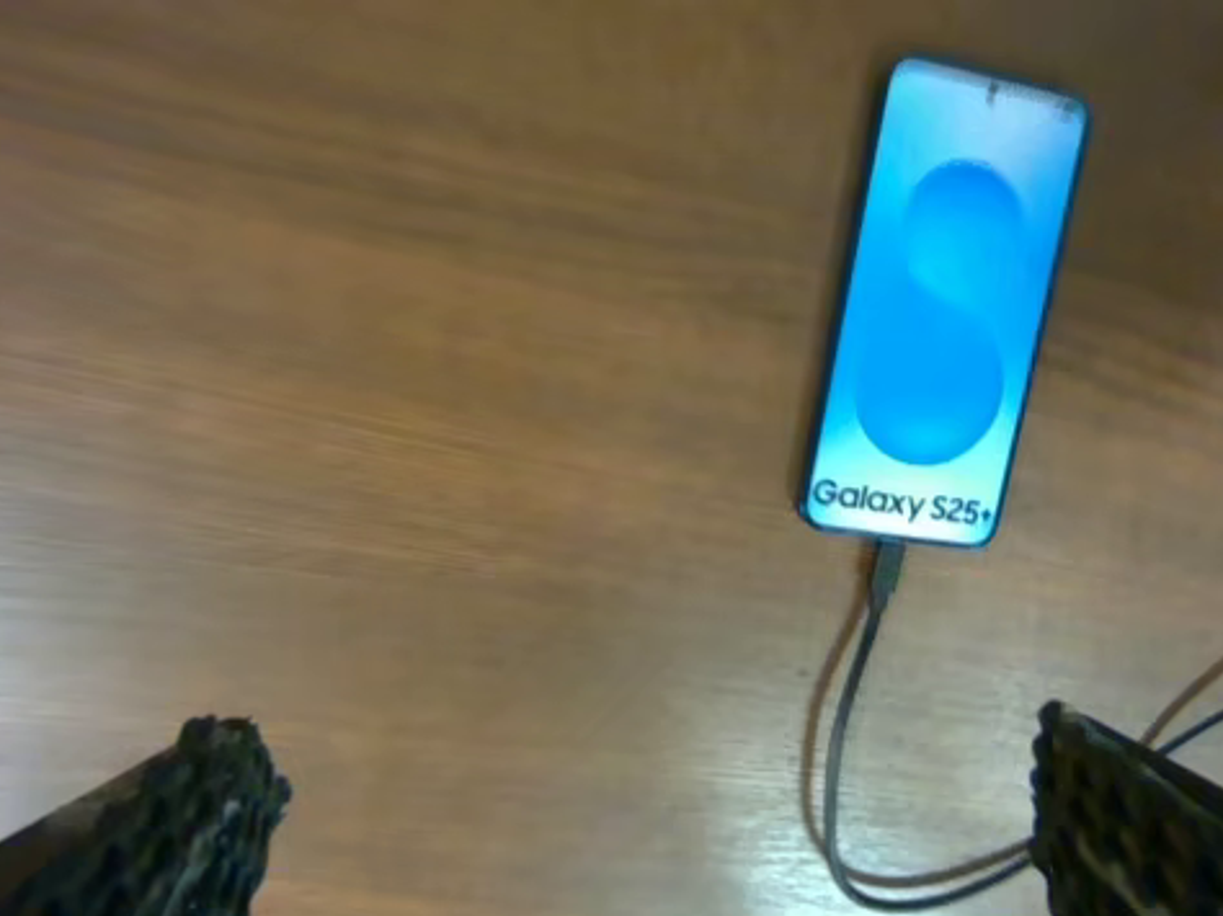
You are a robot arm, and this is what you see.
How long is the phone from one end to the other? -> I'd put the phone at 15.7 centimetres.
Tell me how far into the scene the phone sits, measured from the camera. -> About 27.6 centimetres.
